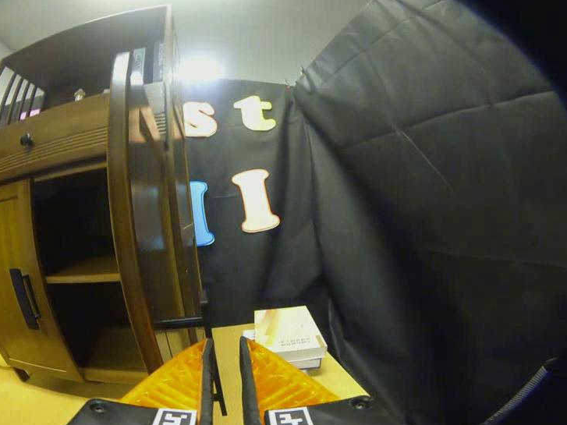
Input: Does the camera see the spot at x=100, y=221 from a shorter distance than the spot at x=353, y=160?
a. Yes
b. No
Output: a.
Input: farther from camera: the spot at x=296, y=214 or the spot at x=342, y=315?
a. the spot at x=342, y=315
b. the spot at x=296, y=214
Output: b.
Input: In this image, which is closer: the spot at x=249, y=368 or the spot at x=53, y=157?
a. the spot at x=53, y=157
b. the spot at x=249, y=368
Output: b.
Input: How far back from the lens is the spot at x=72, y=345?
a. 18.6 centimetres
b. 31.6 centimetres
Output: b.
